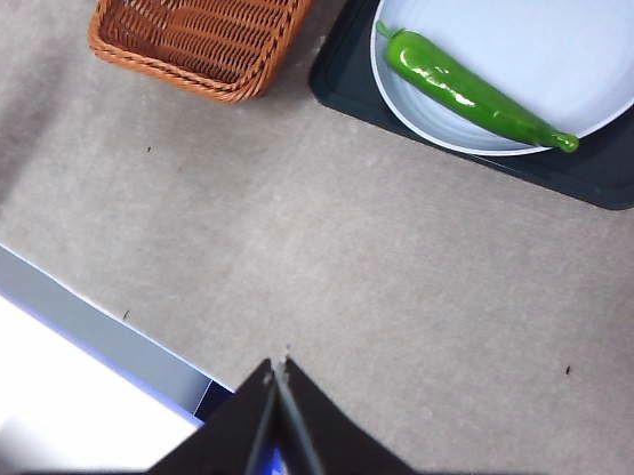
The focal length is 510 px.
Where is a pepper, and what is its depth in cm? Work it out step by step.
Pixel: (468, 91)
Endpoints: (385, 40), (548, 147)
Size in pixels = sqrt((548 - 385)^2 + (147 - 40)^2) = 195 px
Actual size: about 14.2 cm
Distance from the camera = focal length * actual size / size in pixels = 510 * 14.2 / 195 = 37.1 cm
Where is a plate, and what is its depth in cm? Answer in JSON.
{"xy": [576, 57], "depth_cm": 36.2}
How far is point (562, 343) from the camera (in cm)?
33.7
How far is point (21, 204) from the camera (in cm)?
53.4
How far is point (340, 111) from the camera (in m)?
0.427
